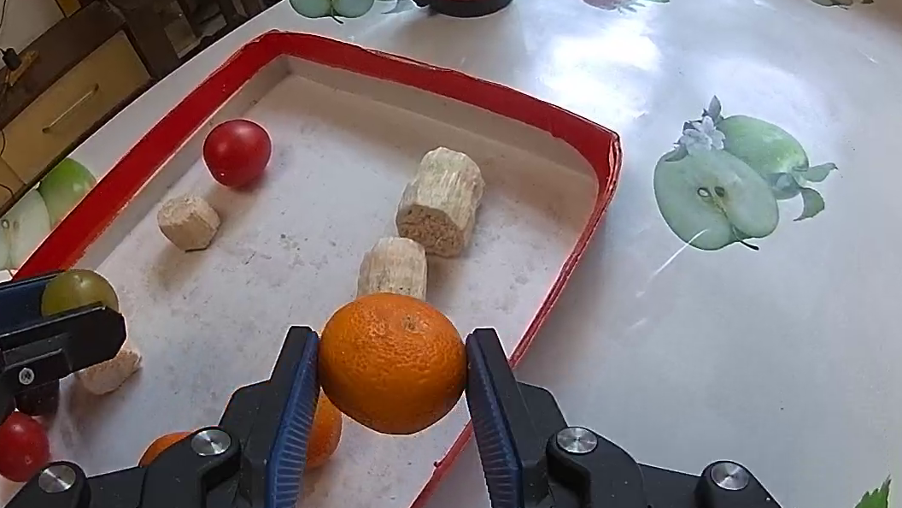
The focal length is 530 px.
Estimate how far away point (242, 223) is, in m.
0.238
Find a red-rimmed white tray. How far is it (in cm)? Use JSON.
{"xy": [354, 117], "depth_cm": 26.4}
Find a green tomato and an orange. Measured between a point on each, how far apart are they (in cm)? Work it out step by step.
Green tomato: pixel (68, 291), depth ≈ 14.6 cm
Orange: pixel (391, 360), depth ≈ 10.7 cm
Difference across the image ≈ 10.4 cm
Depth difference = 14.6 - 10.7 = 3.9 cm
Total distance = √(difference across the image² + depth difference²) = √(10.4² + 3.9²) = 11.1 cm
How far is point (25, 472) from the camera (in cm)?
15.8
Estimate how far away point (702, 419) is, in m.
0.144
